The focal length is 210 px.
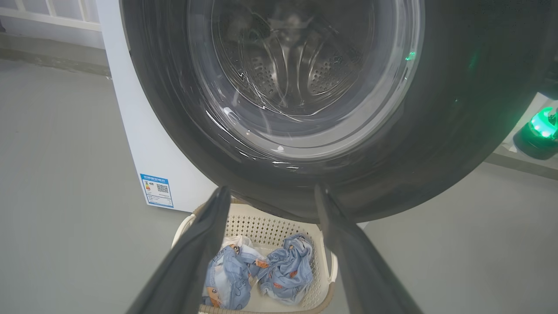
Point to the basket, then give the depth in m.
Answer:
(270,224), 0.528 m

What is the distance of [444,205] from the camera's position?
0.811 meters

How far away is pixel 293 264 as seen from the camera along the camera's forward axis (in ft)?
1.411

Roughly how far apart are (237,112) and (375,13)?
0.270m

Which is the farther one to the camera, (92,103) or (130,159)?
(92,103)

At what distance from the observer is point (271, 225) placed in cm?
52.9

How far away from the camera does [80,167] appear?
62.6cm

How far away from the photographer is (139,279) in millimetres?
436

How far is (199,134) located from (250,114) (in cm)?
10.1

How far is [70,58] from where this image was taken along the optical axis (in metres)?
1.055

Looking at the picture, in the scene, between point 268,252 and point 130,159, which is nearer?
point 268,252

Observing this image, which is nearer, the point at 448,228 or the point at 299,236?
the point at 299,236

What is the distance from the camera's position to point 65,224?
48.8 centimetres

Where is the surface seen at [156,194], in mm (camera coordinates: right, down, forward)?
(-299, 107, 527)

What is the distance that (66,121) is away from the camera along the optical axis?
78.0 cm

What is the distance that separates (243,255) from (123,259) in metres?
0.268

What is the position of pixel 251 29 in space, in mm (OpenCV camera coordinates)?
(-44, -197, 345)

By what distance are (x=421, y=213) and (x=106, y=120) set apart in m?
1.235

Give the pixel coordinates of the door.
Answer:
(435, 131)
